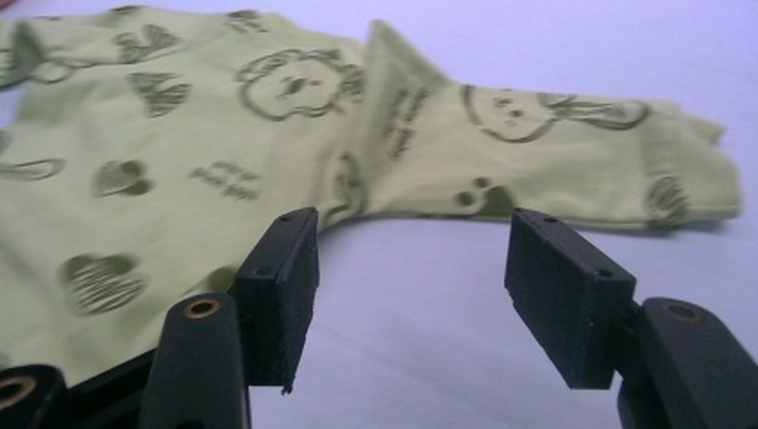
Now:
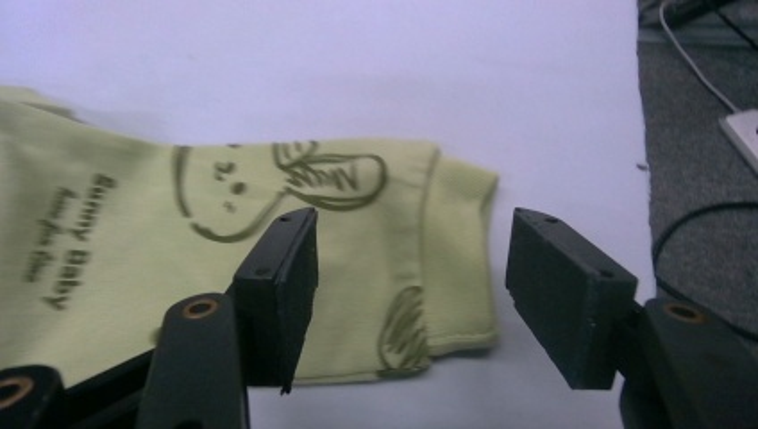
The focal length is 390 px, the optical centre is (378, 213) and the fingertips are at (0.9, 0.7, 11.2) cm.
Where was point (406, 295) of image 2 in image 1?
[664, 182]
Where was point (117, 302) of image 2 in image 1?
[433, 165]
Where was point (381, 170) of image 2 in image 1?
[643, 108]
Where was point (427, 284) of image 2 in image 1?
[683, 175]
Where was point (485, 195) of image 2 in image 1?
[712, 138]
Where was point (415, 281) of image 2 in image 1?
[671, 174]
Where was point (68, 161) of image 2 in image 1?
[410, 73]
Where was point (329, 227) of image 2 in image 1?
[597, 140]
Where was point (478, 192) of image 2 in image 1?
[708, 135]
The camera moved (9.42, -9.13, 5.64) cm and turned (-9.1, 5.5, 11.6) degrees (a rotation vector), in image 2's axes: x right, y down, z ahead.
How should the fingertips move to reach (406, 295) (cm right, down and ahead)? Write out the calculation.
Match in image 1: (664, 182)
Lens distortion: small
Corrected for the turn = (664, 182) rotated by (9.1, -5.5, -11.6) degrees = (602, 70)
Disparity in y = 70 − 295 = -225 px
Pixels from centre = 70 − 213 = -143 px
Depth = (focal length × move down − pixels from centre × move ahead) / disparity = (390 × (-9.13) − (-143) × 5.64) / (-225) = (-3560.7 − (-806.52)) / (-225) = -2754.18 / (-225) = 12.2 cm
Right of the camera = (x − centre x) × depth / focal length = (406 − 378) × 12.2 / 390 = 0.9 cm
Down from the camera = (y − centre y) × depth / focal length = (295 − 213) × 12.2 / 390 = 2.6 cm
Offset = (right, down, depth) − fingertips = (0.9, 2.6, 12.2) − (0.9, 0.7, 11.2) = (0.0, 1.9, 1.0) cm
Between the fingers? no
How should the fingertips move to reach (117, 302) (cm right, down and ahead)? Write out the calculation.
Match in image 1: (433, 165)
Lens distortion: small
Corrected for the turn = (433, 165) rotated by (9.1, -5.5, -11.6) degrees = (379, 95)
Disparity in x = 379 − 117 = 262 px
Pixels from centre = 379 − 378 = 1 px
Depth = (focal length × move right − pixels from centre × move ahead) / disparity = (390 × 9.42 − 1 × 5.64) / 262 = (3673.8 − 5.64) / 262 = 3668.16 / 262 = 14.0 cm
Right of the camera = (x − centre x) × depth / focal length = (117 − 378) × 14.0 / 390 = -9.4 cm
Down from the camera = (y − centre y) × depth / focal length = (302 − 213) × 14.0 / 390 = 3.2 cm
Offset = (right, down, depth) − fingertips = (-9.4, 3.2, 14.0) − (0.9, 0.7, 11.2) = (-10.3, 2.5, 2.8) cm
Between the fingers? no
